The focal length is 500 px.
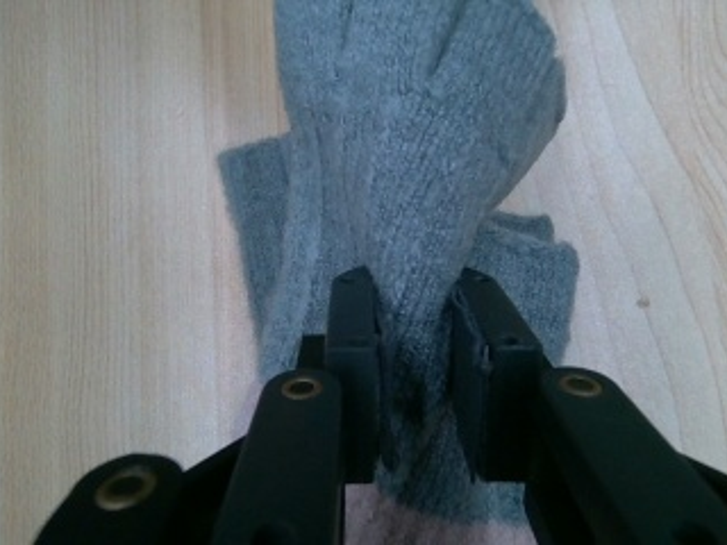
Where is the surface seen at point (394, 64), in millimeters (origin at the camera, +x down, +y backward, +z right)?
(-37, -87, 5)

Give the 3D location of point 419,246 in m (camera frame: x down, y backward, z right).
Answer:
(-0.005, -0.090, 0.010)

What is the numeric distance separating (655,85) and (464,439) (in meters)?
0.163

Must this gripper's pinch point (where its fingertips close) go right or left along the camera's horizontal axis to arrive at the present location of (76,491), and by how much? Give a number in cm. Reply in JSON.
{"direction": "left", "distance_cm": 4.1}

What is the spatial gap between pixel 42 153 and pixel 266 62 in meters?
0.092

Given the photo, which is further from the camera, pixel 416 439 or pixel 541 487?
pixel 416 439

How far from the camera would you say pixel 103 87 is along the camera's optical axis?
0.189 meters

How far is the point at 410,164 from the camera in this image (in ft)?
0.290

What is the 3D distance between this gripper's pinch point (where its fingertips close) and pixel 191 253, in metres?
0.100

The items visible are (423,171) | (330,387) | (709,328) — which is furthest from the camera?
(709,328)

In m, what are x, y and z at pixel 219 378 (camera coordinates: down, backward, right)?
(0.038, -0.176, -0.051)

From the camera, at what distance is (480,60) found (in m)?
0.088

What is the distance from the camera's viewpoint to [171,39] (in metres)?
0.189

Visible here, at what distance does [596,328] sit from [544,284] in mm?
27

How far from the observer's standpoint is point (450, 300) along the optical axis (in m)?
0.092

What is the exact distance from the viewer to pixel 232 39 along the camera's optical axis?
188 mm

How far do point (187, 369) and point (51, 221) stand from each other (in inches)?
3.01

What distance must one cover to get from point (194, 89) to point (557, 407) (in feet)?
0.574

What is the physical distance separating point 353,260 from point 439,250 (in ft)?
0.065

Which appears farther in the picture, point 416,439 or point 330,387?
point 416,439

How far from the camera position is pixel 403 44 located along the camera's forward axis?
8.7cm

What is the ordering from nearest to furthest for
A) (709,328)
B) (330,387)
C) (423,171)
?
(330,387) → (423,171) → (709,328)

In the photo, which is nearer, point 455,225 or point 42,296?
point 455,225

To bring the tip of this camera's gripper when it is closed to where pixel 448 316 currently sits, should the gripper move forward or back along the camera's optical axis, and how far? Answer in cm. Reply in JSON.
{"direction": "back", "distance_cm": 2.0}

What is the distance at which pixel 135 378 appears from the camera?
0.582 feet

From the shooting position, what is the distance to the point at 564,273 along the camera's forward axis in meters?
0.166

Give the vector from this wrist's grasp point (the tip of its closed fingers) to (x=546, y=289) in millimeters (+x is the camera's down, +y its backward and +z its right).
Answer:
(-1, -51, 51)
